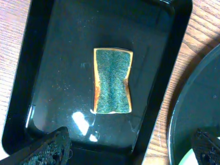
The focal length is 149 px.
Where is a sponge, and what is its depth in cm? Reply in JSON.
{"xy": [113, 81], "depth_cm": 21.4}
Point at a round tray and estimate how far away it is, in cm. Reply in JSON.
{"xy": [212, 91], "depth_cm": 25.4}
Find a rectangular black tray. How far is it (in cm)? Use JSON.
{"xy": [43, 69], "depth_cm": 21.5}
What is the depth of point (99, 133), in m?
0.240
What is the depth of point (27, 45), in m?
0.180
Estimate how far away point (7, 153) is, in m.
0.185
